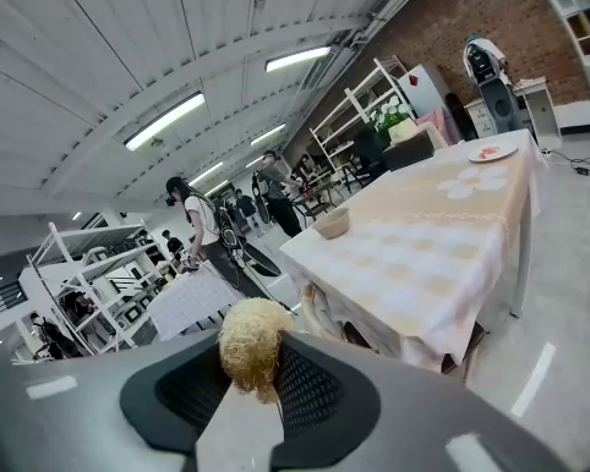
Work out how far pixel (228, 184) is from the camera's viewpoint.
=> 16 ft.
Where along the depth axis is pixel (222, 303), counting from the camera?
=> 5 ft.
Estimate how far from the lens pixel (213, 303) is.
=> 5 ft.
